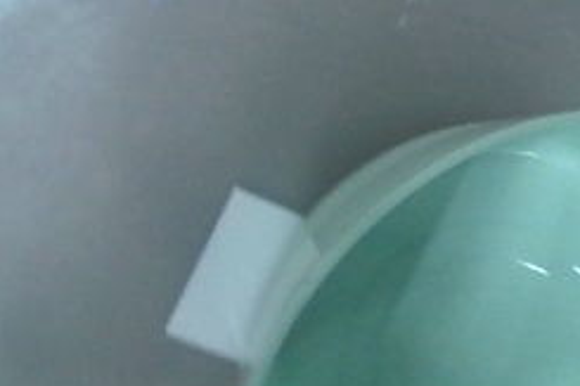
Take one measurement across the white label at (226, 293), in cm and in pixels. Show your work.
Real size ≈ 3.7 cm
Edges: (202, 352), (267, 199)
Size in pixels = √((267 − 202)² + (352 − 199)²) = 166 px
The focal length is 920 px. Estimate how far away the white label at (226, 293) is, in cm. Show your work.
Depth = focal length × real size ÷ size in pixels = 920 × 3.7 ÷ 166 = 20.5 cm
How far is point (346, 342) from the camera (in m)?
0.198
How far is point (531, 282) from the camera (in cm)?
20.0
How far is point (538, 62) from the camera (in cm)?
19.0
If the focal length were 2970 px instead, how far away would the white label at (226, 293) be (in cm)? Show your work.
Depth = focal length × real size ÷ size in pixels = 2970 × 3.7 ÷ 166 = 66.2 cm
